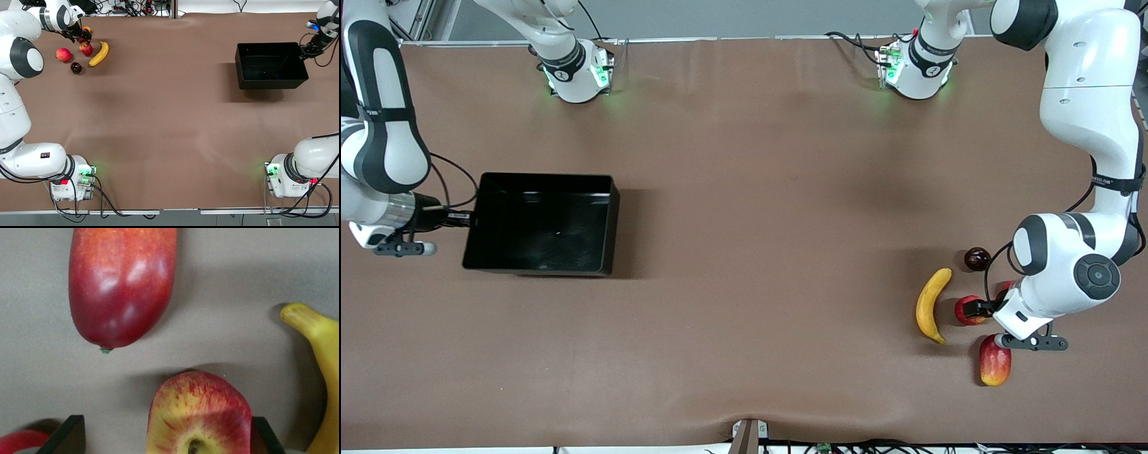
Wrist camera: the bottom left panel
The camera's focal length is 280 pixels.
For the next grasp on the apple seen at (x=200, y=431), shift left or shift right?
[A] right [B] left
[A] right
